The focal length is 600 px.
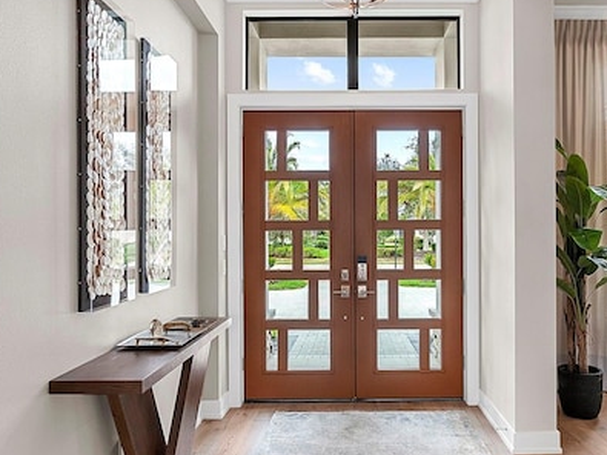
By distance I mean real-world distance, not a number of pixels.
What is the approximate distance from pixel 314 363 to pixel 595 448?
207 cm

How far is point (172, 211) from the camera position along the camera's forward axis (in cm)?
365

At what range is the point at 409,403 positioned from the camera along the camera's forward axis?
14.9 feet

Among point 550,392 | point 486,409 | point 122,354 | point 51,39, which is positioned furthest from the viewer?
point 486,409

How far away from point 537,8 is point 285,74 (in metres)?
1.97

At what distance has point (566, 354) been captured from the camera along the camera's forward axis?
448 cm

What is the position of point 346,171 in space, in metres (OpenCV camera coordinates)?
(0.34, -0.44, 4.62)

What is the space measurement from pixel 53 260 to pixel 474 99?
332cm

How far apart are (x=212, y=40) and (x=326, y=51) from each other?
2.93 ft

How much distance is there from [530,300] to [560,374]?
3.43 ft

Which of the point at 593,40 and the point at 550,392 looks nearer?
the point at 550,392

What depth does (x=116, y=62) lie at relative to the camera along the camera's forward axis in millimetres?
2697

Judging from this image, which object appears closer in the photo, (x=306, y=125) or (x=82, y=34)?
(x=82, y=34)

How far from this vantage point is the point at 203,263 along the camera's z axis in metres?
4.36

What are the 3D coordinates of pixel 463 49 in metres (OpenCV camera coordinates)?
(1.23, -1.36, 4.49)

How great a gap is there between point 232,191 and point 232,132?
0.45 m

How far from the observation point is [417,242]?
459 cm

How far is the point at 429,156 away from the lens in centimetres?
460

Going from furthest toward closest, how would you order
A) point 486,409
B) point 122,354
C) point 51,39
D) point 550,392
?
point 486,409, point 550,392, point 122,354, point 51,39

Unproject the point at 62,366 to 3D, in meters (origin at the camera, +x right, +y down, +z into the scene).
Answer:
(-0.89, 0.51, 2.28)

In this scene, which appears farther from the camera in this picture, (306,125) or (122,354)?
(306,125)

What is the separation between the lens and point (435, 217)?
4.58m

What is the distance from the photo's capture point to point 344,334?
466 centimetres
